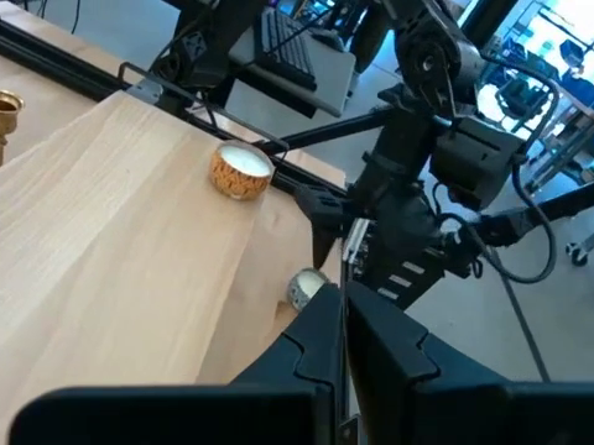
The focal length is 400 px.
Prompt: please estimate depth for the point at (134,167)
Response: I'd say 14.7in.

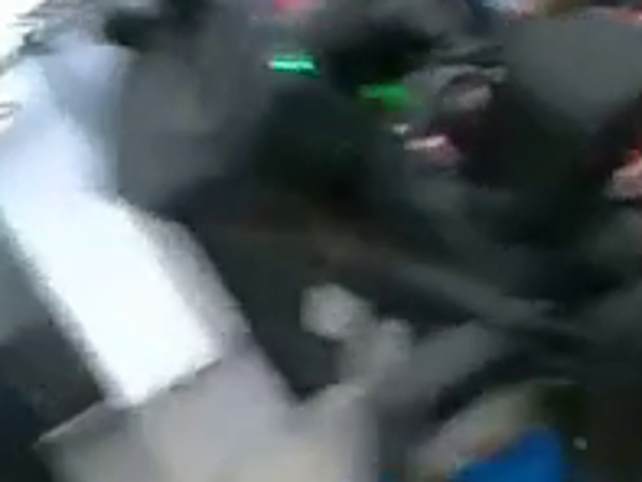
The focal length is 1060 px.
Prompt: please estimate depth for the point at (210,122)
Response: I'd say 11.6in.

